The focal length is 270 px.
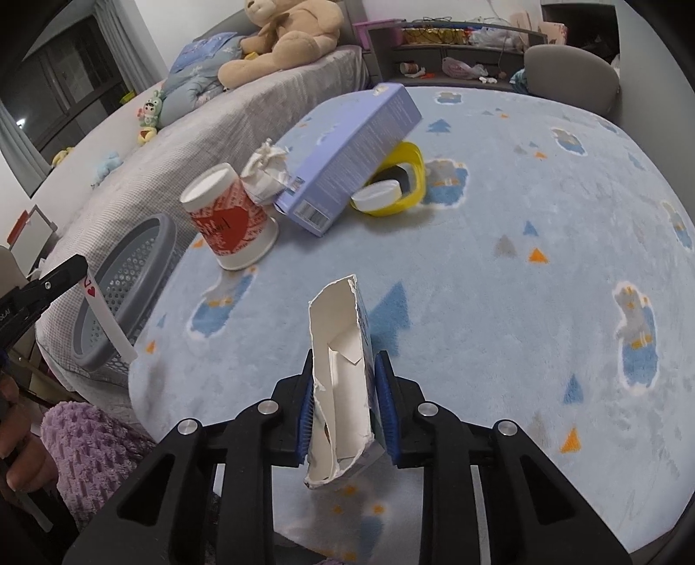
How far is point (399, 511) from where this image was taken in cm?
10.2

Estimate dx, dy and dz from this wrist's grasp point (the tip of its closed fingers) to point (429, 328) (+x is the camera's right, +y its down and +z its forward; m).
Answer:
(0.049, -0.014, 0.028)

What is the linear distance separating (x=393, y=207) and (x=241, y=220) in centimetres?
12.6

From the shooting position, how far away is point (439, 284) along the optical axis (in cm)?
17.2

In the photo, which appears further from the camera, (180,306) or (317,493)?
(180,306)

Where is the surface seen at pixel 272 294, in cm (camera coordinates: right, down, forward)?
(-6.0, 0.2, 20.5)

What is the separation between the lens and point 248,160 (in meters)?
0.637

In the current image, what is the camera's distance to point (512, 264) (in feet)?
0.540

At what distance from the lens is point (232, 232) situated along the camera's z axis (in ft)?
0.676

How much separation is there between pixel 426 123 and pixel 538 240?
0.248 meters

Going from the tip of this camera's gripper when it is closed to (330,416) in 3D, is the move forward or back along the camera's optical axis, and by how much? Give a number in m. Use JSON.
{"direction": "back", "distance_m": 0.043}

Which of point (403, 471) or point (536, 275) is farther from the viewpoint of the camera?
point (536, 275)

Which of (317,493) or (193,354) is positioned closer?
(317,493)

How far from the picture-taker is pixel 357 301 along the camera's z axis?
0.386 ft

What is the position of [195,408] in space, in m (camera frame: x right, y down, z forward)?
(-0.115, 0.089, 0.164)

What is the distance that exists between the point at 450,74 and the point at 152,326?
1.419m

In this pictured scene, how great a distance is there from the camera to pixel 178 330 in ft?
0.696

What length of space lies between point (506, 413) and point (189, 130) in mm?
814

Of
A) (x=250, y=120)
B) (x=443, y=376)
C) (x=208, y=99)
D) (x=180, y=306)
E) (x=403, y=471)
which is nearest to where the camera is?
(x=403, y=471)

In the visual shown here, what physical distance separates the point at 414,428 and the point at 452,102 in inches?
19.21

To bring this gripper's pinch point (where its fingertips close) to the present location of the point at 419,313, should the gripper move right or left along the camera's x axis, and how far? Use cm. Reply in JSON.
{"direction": "right", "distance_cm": 4.4}

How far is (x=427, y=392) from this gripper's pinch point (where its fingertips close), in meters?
0.048

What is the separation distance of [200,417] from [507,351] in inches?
8.31

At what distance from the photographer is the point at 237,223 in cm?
20.4

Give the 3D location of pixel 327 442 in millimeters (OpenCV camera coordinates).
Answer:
(-7, 51, 81)

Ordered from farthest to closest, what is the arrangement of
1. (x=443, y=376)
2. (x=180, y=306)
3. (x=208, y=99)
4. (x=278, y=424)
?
(x=208, y=99)
(x=180, y=306)
(x=443, y=376)
(x=278, y=424)

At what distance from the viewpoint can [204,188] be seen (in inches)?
7.04
